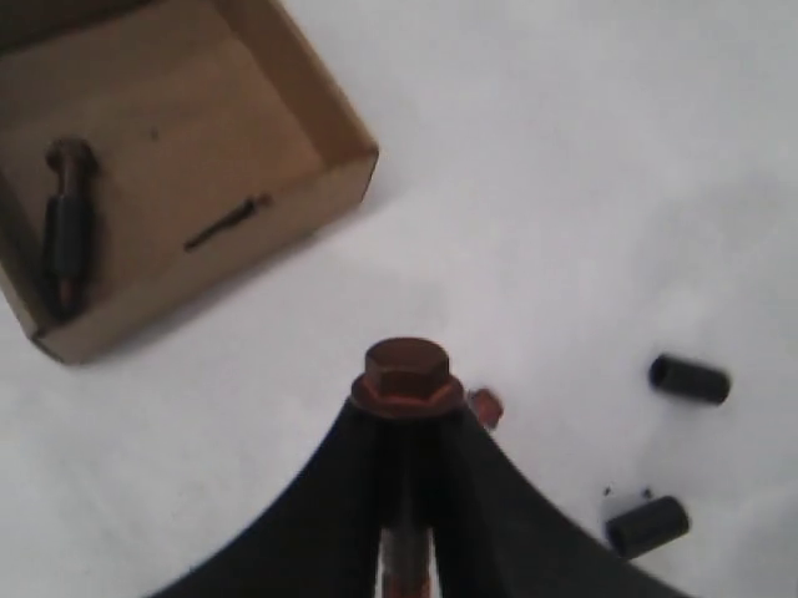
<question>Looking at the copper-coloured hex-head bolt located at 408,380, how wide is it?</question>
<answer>1.8 centimetres.</answer>
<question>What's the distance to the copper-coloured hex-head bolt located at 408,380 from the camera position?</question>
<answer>10.4 centimetres.</answer>
